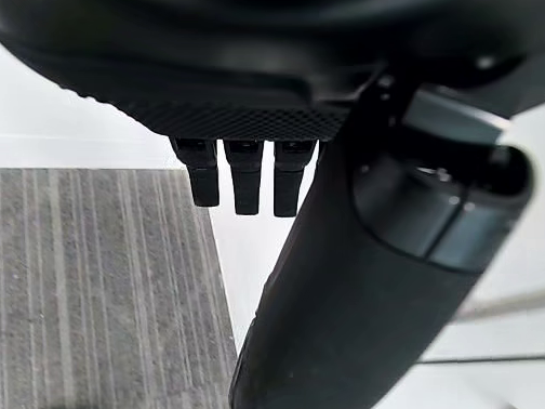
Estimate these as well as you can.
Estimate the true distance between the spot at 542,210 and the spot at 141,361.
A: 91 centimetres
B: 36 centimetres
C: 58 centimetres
C
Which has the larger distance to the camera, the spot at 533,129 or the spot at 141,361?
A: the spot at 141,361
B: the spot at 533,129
A
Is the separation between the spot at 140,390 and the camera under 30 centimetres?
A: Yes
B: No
B
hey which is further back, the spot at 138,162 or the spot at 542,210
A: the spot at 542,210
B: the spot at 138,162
B
